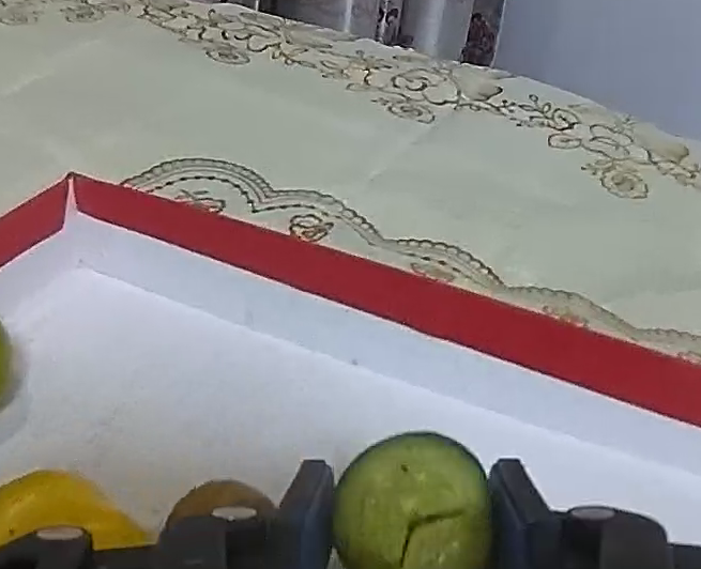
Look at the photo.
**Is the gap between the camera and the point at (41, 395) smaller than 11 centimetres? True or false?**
false

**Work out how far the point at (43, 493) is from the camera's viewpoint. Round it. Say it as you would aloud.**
sixteen centimetres

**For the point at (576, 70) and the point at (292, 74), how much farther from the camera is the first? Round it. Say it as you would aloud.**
sixty-eight centimetres

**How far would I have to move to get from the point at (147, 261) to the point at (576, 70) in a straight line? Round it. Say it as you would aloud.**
one hundred two centimetres

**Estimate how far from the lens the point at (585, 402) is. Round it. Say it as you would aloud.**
twenty-two centimetres

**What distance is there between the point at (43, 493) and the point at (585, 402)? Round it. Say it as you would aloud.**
fourteen centimetres

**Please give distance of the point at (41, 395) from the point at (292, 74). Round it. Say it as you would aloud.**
twenty-eight centimetres

